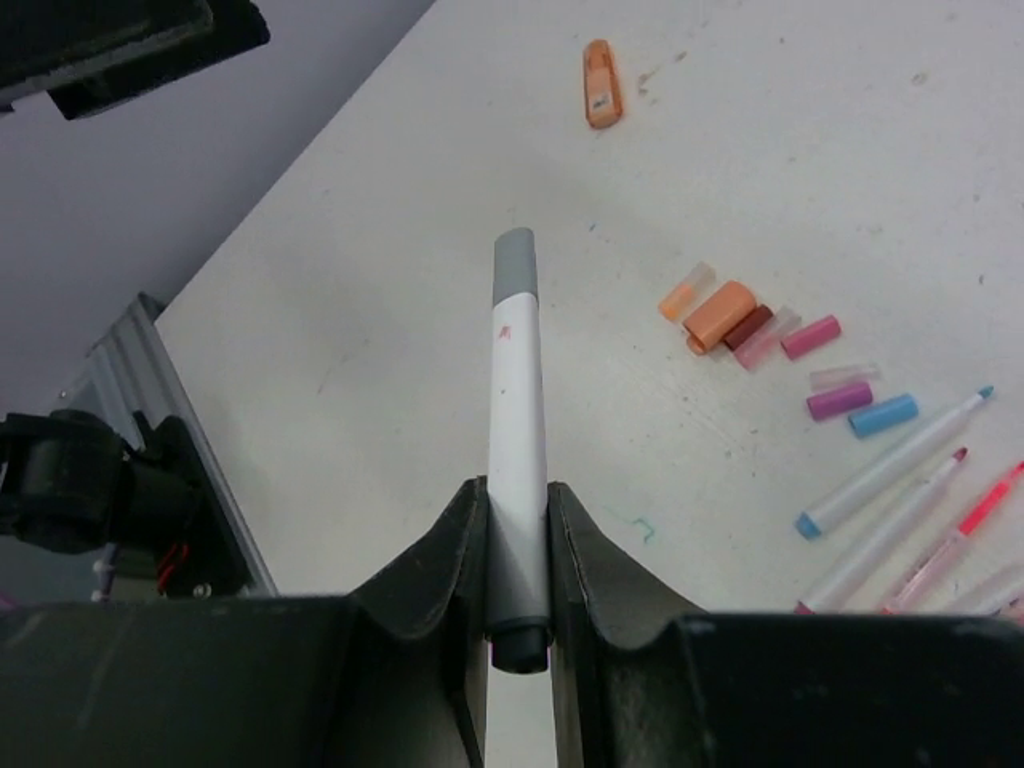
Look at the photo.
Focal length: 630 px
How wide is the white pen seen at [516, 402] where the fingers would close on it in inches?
0.5 inches
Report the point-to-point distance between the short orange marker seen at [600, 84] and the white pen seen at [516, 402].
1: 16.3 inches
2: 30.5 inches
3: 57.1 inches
1
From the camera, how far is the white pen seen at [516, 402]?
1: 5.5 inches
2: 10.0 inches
1
